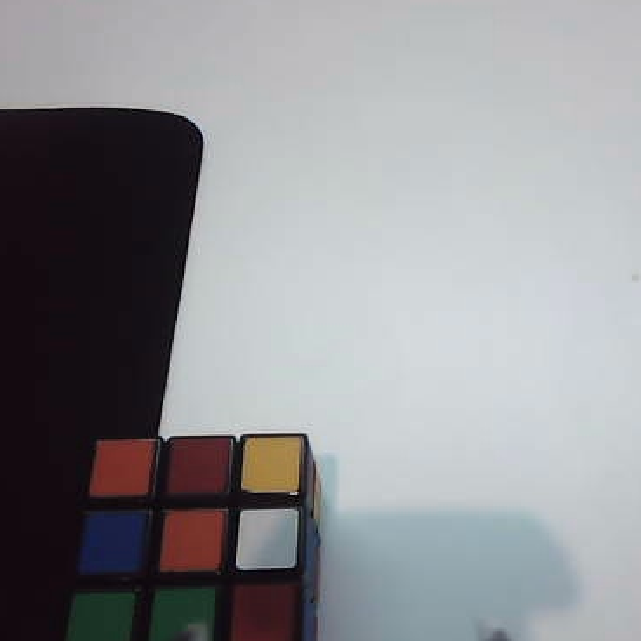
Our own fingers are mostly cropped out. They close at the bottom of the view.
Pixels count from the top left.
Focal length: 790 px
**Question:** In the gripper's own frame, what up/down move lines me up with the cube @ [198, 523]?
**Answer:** Move the gripper 7.0 cm down.

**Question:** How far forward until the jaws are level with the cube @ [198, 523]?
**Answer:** About 8.4 cm.

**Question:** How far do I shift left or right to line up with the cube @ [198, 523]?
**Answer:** Roughly 5.0 cm left.

